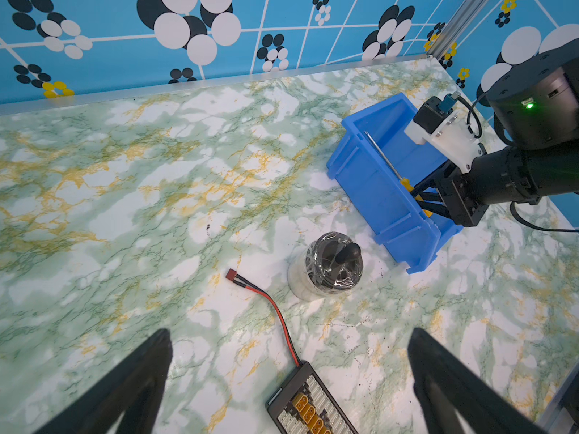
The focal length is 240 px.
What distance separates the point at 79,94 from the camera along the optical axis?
39.5 centimetres

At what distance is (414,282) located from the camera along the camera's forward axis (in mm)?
429

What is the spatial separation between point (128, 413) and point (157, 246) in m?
0.28

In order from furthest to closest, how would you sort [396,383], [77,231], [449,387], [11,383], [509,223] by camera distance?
1. [509,223]
2. [396,383]
3. [77,231]
4. [11,383]
5. [449,387]

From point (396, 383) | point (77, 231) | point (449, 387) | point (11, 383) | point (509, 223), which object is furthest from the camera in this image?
point (509, 223)

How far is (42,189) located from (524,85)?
545 mm

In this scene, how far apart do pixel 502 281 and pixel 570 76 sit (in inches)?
16.29

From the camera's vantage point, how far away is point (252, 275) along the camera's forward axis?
0.36 m

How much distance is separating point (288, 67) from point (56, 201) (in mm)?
506

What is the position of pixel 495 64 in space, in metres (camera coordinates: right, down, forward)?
(0.578, -0.402, 0.665)

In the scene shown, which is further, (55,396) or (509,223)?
(509,223)

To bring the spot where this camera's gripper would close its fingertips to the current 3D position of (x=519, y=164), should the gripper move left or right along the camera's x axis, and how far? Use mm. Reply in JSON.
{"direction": "right", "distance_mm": 240}

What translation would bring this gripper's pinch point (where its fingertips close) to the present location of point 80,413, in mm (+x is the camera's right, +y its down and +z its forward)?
(-48, -2, -37)

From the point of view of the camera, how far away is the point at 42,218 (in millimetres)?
304

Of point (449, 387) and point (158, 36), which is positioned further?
point (158, 36)

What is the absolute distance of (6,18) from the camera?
285 mm

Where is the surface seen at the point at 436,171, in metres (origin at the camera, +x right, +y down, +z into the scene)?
(0.199, -0.058, 0.330)

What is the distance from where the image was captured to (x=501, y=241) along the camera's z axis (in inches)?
20.52

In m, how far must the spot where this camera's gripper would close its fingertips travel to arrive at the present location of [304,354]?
0.27

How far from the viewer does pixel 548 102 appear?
0.20m

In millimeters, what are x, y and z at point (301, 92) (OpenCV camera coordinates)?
(26, -258, 520)

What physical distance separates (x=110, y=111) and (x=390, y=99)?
466 mm

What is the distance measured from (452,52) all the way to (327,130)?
1.920ft

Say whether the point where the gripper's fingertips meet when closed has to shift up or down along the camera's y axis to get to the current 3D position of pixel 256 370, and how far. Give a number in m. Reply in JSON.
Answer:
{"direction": "down", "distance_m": 0.135}

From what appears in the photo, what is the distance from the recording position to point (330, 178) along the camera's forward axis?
45.4 cm

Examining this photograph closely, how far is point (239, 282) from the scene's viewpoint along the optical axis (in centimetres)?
34.1

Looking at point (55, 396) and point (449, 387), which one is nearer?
point (449, 387)
